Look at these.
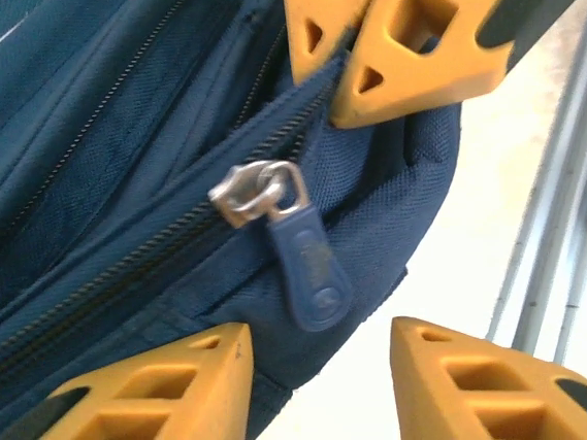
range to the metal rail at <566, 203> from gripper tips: 0.235m
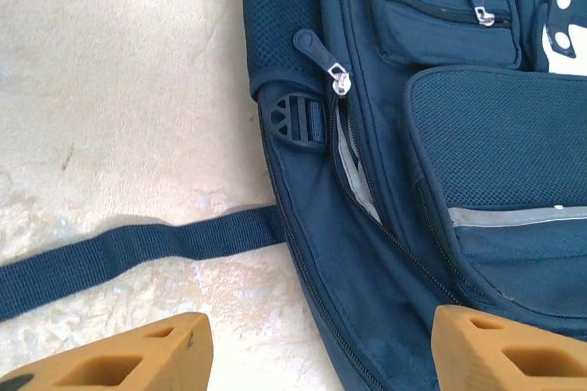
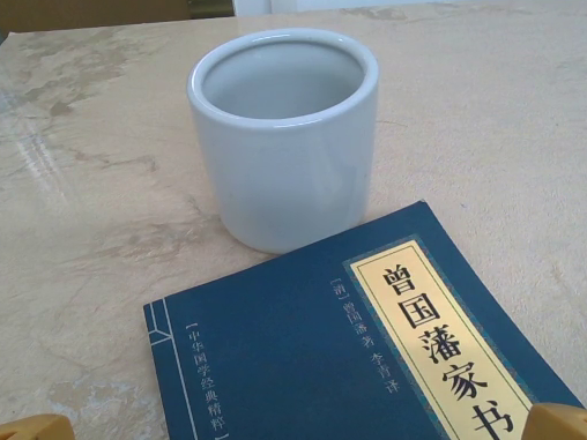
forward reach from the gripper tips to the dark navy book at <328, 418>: 0.046m
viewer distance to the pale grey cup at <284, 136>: 0.158m
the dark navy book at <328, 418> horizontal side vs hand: right
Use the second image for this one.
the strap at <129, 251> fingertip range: 0.149m
